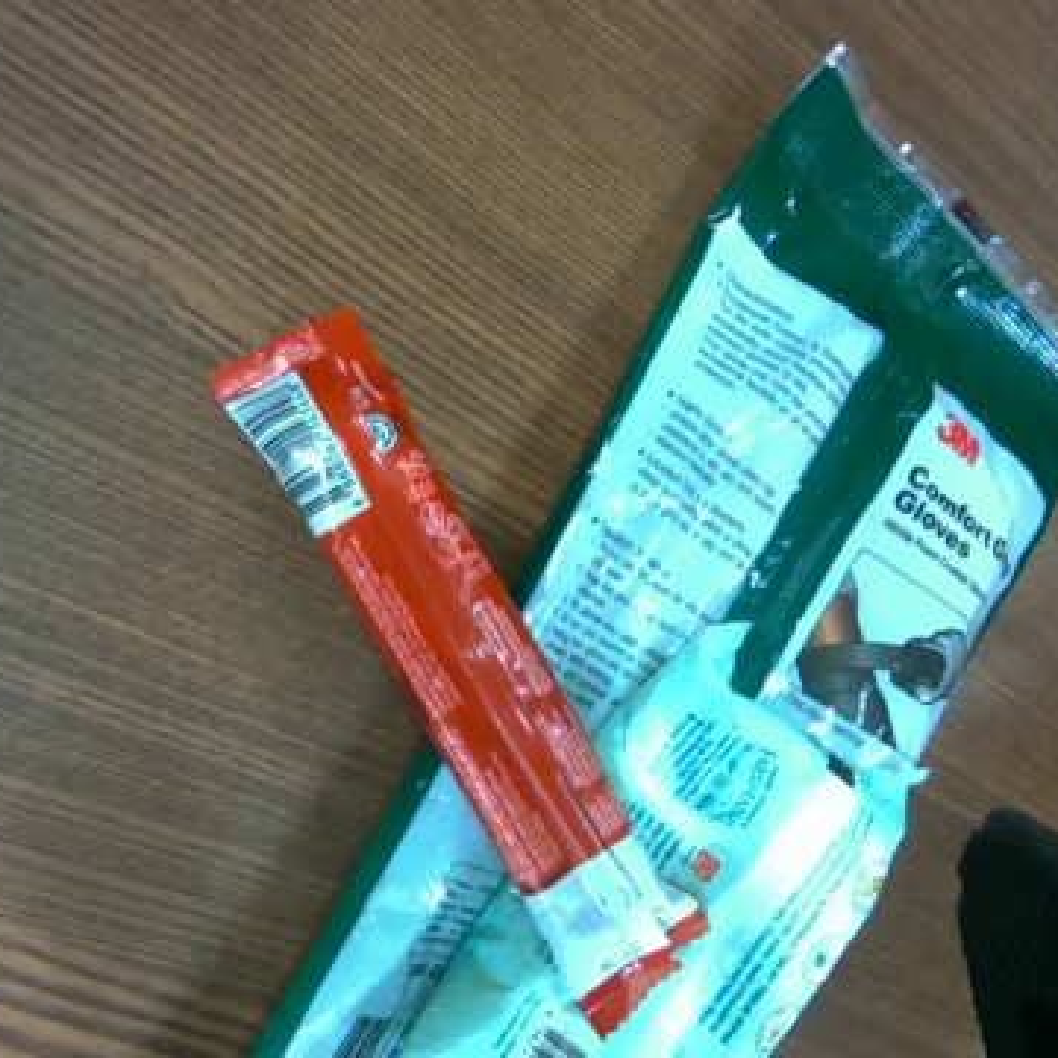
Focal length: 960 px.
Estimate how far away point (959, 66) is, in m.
0.251
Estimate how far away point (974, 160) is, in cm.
25.6
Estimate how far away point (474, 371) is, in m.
0.211
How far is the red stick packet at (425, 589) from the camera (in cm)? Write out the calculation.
Physical size ≈ 15.1 cm
Endpoints: (277, 341), (658, 979)
Size in the image = √((658 - 277)² + (979 - 341)²) = 743 px
Depth = focal length × physical size / size in the image = 960 × 15.1 / 743 = 19.5 cm
